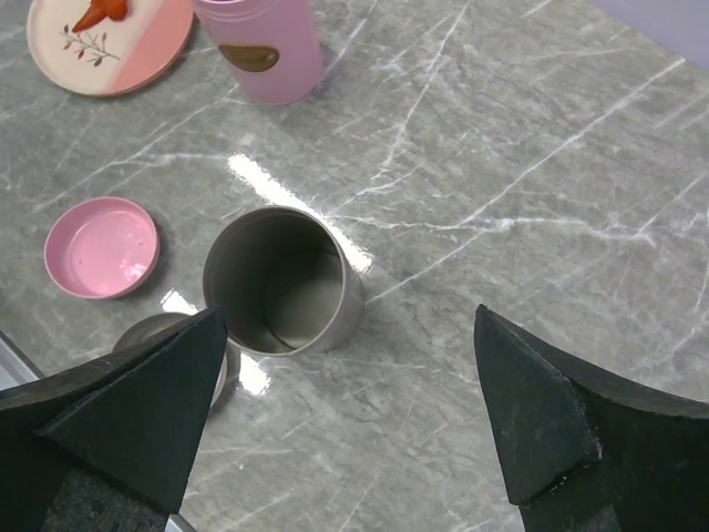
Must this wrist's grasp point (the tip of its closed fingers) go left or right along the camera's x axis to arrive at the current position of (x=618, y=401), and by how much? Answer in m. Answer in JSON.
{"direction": "right", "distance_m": 0.047}

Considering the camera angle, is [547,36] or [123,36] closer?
[547,36]

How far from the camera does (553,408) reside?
8.6 centimetres

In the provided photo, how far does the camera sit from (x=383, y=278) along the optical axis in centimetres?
45.3

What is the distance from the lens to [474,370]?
1.409ft

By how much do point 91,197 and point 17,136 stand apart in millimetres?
131

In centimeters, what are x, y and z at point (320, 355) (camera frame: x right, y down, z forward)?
(-4.3, 9.3, 44.4)

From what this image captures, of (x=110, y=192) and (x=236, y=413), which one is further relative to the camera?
(x=110, y=192)

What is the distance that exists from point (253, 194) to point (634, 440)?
46.0 cm

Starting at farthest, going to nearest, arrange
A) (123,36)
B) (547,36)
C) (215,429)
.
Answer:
(123,36) → (547,36) → (215,429)

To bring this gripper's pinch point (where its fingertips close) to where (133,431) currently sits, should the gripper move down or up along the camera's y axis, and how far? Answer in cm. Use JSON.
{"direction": "down", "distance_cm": 1.7}

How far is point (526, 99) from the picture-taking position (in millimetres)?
476

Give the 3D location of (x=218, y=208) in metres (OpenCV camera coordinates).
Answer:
(-0.159, -0.060, 0.481)

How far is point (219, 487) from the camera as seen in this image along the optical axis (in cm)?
42.8

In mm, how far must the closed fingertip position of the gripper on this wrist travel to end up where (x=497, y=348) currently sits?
51

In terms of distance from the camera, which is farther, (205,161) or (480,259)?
(205,161)

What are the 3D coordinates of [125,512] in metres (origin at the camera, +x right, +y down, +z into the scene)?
(-0.049, 0.051, 0.089)

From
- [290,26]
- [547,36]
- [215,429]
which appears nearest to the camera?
[290,26]

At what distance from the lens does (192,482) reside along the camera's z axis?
431 mm

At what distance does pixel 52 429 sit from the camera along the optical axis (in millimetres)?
68

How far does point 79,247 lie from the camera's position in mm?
468

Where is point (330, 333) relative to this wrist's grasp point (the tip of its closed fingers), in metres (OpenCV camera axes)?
(-0.018, 0.033, 0.172)

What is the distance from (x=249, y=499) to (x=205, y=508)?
0.045m

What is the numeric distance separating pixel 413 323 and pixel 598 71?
0.344 metres

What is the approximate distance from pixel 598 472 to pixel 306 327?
0.390m

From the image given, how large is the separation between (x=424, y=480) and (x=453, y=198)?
0.282m

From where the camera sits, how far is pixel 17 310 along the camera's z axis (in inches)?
18.83
